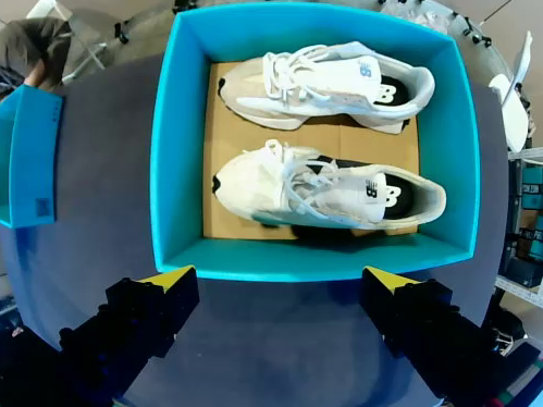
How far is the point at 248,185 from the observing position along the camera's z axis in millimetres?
266

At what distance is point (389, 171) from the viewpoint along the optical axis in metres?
0.248

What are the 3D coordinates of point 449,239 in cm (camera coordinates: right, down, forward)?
(24.6, 5.6, 24.6)

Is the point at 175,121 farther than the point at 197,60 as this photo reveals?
No

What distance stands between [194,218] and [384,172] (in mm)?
258

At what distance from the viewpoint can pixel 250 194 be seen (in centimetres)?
26.6

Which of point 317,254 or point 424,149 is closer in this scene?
point 317,254

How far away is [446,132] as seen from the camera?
24.5cm

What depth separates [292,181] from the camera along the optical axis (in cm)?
24.2

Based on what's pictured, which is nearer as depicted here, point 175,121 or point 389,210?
point 175,121

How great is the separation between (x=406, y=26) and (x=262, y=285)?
1.415 ft

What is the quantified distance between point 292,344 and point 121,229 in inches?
14.72

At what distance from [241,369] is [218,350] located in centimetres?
6.4

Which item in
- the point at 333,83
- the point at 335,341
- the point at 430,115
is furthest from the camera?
the point at 335,341

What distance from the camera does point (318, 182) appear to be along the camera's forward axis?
23.4cm

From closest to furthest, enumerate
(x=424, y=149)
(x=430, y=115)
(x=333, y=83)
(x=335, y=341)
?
1. (x=333, y=83)
2. (x=430, y=115)
3. (x=424, y=149)
4. (x=335, y=341)

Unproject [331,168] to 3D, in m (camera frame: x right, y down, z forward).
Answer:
(0.064, -0.037, 0.237)

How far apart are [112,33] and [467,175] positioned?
6.787 ft

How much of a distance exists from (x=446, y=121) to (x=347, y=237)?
0.232m

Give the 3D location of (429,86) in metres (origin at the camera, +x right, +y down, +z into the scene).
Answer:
(0.188, -0.136, 0.198)

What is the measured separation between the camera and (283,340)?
36.1cm

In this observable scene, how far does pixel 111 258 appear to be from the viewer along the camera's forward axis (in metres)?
0.362

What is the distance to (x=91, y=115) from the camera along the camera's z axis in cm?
34.2
